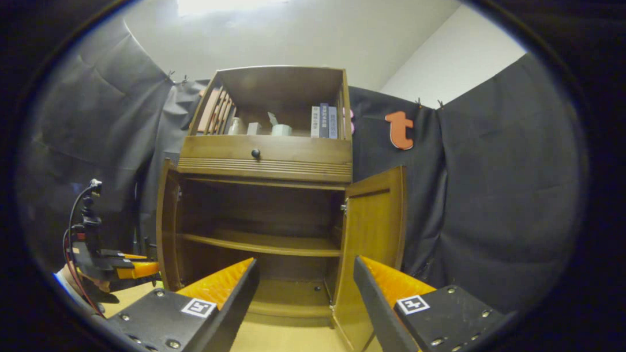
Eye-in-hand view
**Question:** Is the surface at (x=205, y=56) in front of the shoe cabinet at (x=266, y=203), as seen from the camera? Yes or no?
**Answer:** no

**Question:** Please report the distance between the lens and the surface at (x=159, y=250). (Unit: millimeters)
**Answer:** 323 millimeters

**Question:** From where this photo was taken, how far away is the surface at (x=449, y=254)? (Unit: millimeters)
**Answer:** 739 millimeters

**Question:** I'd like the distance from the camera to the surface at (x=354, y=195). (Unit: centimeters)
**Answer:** 44.8 centimeters

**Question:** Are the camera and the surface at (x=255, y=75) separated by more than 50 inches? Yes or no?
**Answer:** no

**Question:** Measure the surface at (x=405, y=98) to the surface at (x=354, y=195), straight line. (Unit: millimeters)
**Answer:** 1799 millimeters

